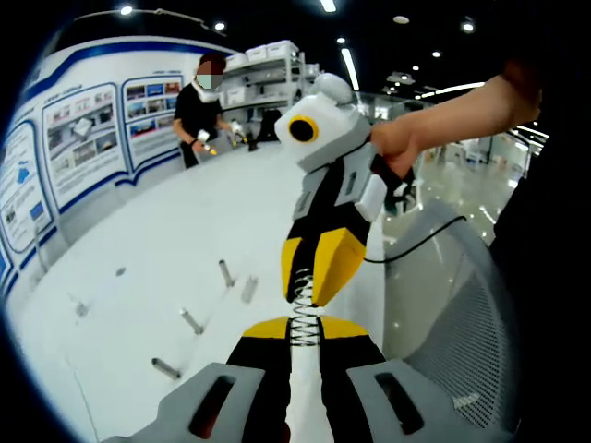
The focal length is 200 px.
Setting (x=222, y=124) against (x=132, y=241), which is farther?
(x=222, y=124)

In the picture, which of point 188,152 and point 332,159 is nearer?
point 332,159

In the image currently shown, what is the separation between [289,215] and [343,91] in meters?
0.418

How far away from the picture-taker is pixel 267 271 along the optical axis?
0.365 m

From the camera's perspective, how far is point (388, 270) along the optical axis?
1.181 feet

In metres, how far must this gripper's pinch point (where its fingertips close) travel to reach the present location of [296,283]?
0.024

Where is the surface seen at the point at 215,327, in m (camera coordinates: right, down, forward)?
(-0.131, 0.159, 0.258)

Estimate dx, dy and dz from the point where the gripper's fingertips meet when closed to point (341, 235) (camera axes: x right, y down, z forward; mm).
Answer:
(21, -53, -1)

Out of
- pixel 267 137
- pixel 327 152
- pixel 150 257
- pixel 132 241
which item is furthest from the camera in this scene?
pixel 267 137

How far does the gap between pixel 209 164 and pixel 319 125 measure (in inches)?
49.74

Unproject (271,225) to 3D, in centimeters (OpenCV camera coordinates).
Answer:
(-7.3, -0.1, 50.4)

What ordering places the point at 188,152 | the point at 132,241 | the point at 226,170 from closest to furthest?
the point at 132,241, the point at 226,170, the point at 188,152

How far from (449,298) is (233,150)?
1767 mm

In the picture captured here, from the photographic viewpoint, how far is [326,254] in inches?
4.59

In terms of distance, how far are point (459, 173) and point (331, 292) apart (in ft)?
18.076

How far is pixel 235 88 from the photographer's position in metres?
2.075

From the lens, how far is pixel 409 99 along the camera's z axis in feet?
14.156

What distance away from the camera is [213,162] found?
1.222 m

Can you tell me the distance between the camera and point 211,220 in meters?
0.541

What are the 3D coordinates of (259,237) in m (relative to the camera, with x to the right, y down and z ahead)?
(-0.096, 0.028, 0.459)

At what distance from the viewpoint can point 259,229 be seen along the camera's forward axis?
1.605ft

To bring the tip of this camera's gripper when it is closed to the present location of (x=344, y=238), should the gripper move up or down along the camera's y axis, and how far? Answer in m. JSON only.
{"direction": "up", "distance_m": 0.051}

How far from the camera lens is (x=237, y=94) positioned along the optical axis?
2.112 meters

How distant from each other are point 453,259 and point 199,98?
5.309 ft

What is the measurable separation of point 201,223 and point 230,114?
257.9cm

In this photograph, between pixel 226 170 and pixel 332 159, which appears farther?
pixel 226 170

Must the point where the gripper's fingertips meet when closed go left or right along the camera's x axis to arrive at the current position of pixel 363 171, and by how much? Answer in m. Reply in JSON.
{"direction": "right", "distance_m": 0.044}
